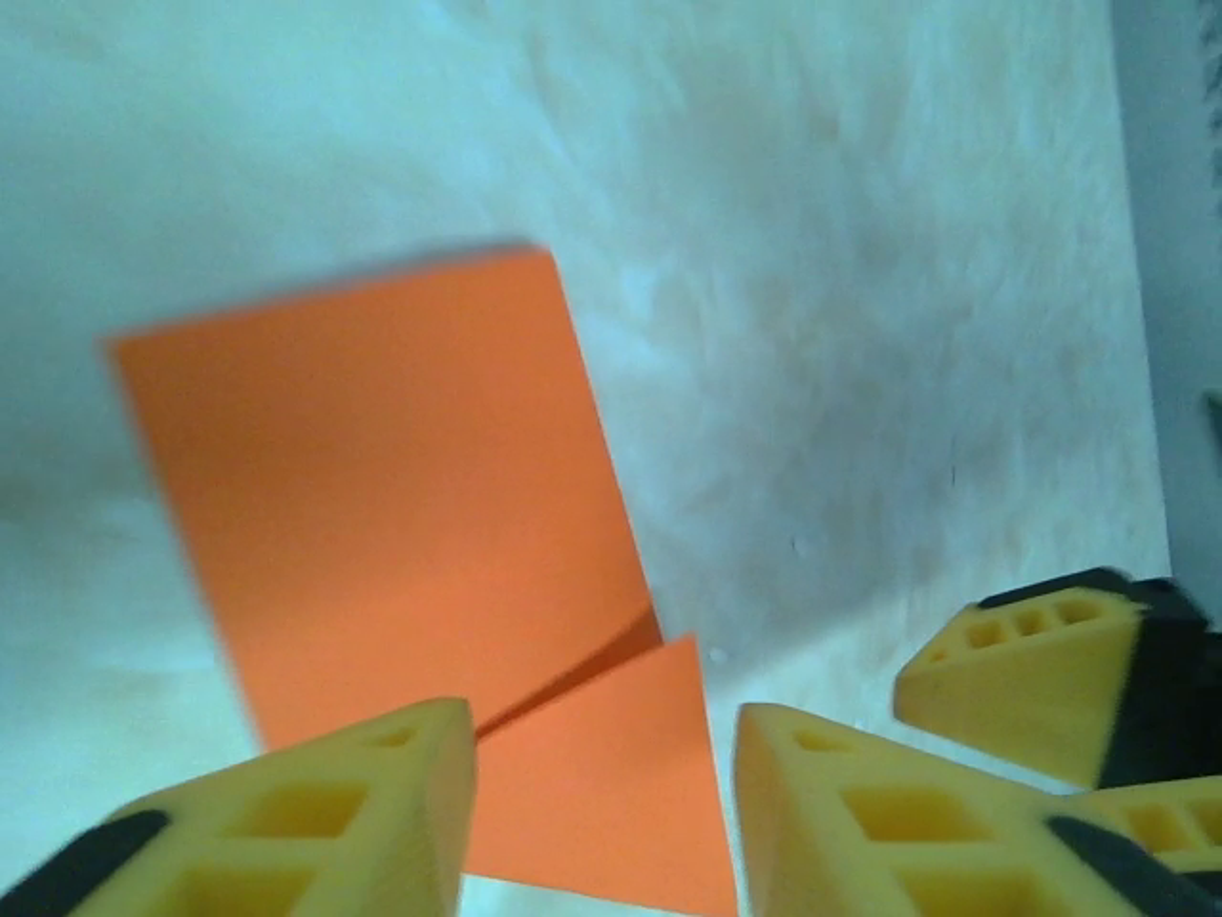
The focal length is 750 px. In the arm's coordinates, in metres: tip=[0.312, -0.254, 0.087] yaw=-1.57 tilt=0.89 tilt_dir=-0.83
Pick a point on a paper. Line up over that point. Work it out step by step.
Paper: pixel (379, 457)
Spot straight below the gripper: (350, 663)
Error right in the picture ≈ 0.004 m
Error up in the picture ≈ 0.041 m
Picture right, in the arm's axes = (cos(yaw), sin(yaw)) = (cos(-1.57), sin(-1.57)) = (0.001, -1.000)
Picture up, in the arm's axes = (-sin(yaw), cos(yaw)) = (1.000, 0.001)
Move = error right × picture right + error up × picture up = 0.004 × (0.001, -1.000) + 0.041 × (1.000, 0.001) = (0.041, -0.004) m
Target = tip + move = (0.312, -0.254) + (0.041, -0.004) = (0.353, -0.258) m
Length of the move = √(0.041² + (-0.004)²) = 0.041 m
Already lined up (within 0.02 m)? 0.041 ≥ 0.02, so no
